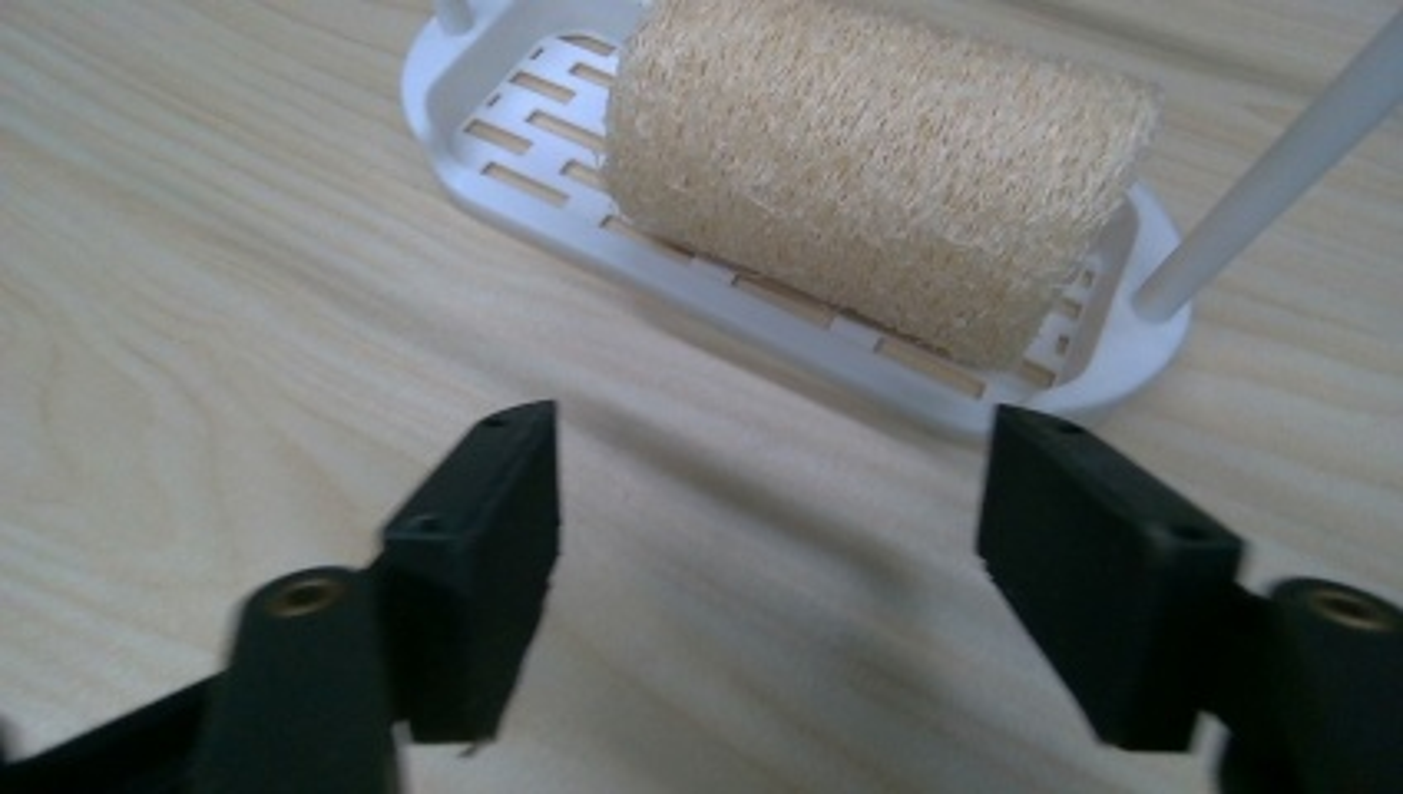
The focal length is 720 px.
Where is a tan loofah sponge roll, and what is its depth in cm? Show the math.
Position in the image: (865, 153)
Edge pixels: (616, 76), (1093, 235)
Span in pixels = √((1093 − 616)² + (235 − 76)²) = 503 px
Actual span ≈ 8.0 cm
Distance from the camera = focal length × actual span / span in pixels = 720 × 8.0 / 503 = 11.5 cm
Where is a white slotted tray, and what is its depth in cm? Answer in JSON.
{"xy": [504, 87], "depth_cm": 17.2}
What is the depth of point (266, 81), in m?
0.179
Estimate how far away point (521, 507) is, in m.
0.078
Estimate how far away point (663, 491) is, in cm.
13.1
